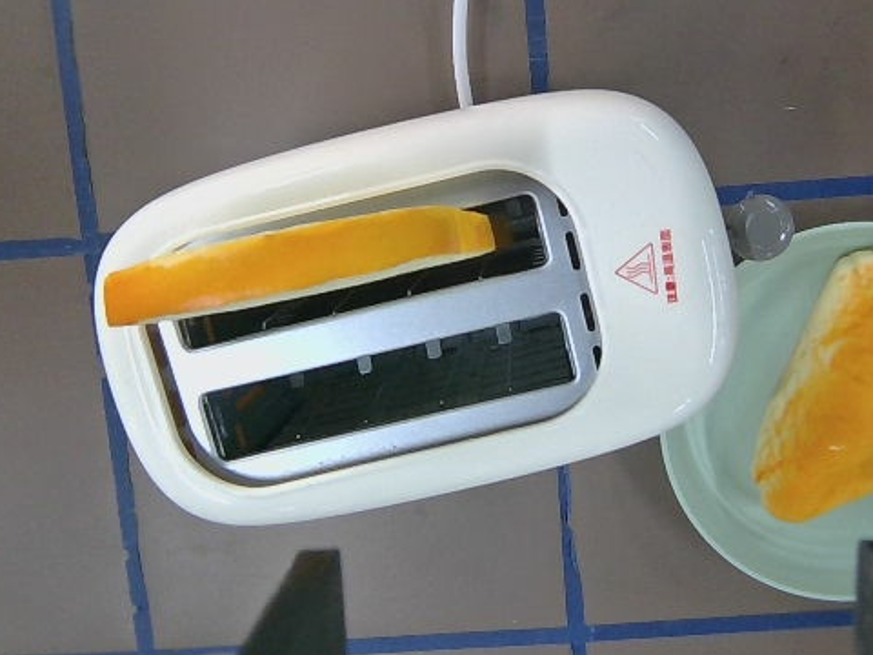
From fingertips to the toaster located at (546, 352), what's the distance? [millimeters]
171 mm
